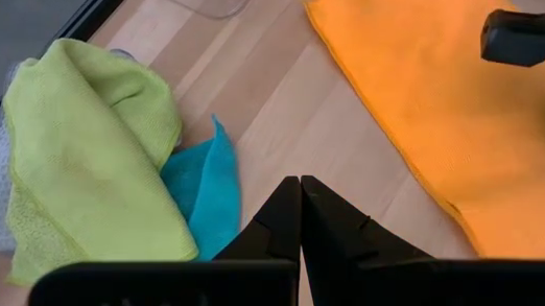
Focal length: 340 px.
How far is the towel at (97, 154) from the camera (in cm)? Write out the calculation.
Real span ≈ 13.0 cm
Edges: (9, 166), (174, 144)
Span in pixels = sqrt((174 - 9)^2 + (166 - 144)^2) = 166 px
Depth = focal length * real span / span in pixels = 340 * 13.0 / 166 = 26.6 cm
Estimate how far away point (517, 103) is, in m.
0.277
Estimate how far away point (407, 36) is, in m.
0.322
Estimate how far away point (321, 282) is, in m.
0.076
